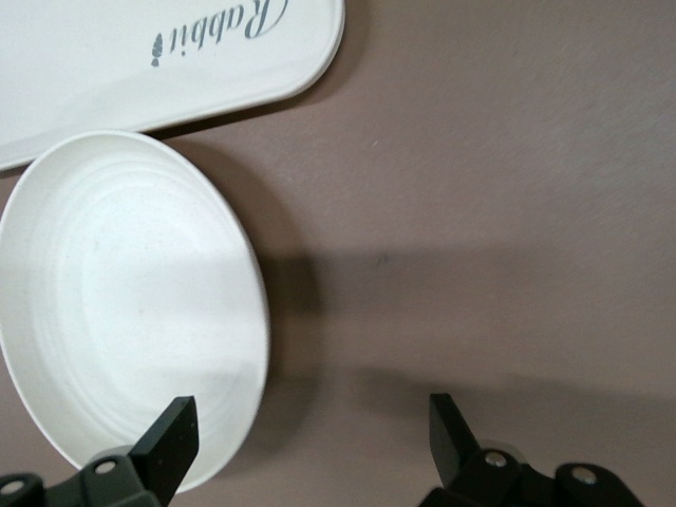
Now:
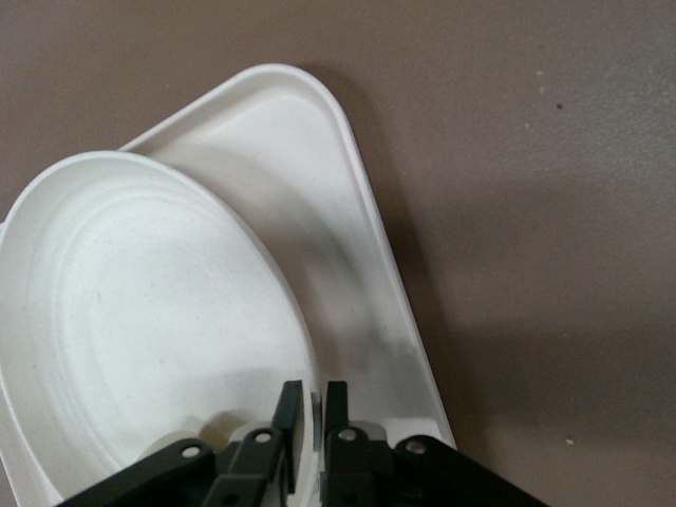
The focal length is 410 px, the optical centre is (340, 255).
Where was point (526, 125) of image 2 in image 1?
out of view
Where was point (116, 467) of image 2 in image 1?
[33, 29]
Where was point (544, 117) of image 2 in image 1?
out of view
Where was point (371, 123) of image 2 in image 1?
out of view
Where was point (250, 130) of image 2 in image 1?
out of view
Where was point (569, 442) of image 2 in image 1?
out of view
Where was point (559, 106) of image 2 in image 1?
out of view
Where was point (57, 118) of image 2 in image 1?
out of view
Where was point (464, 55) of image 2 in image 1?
out of view
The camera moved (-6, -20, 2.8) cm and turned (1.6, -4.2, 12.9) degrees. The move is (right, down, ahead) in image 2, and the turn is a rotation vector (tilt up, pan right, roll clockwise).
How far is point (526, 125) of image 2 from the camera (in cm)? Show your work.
Match in image 1: out of view, so can't triangulate
Depth ≈ 13.2 cm
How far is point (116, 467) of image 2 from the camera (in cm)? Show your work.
Match in image 1: (33, 29)
Lens distortion: small
Corrected for the turn = (33, 29) rotated by (-1.6, 4.2, -12.9) degrees = (43, 121)
Disparity in y = 121 - 467 = -346 px
Pixels from centre = 121 - 255 = -134 px
Depth = (focal length * move down - pixels from centre * move ahead) / disparity = (410 * (-20) - (-134) * 2.8) / (-346) = (-8200 - (-375.2)) / (-346) = -7824.8 / (-346) = 22.6 cm
